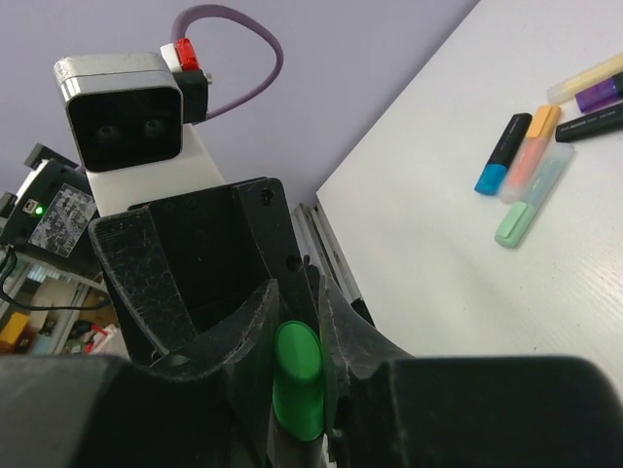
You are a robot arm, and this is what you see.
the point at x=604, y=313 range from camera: 29 cm.
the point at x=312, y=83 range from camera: 67 cm.
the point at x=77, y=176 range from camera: 22 cm.
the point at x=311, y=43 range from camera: 63 cm.
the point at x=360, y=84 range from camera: 69 cm.
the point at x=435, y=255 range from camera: 45 cm.
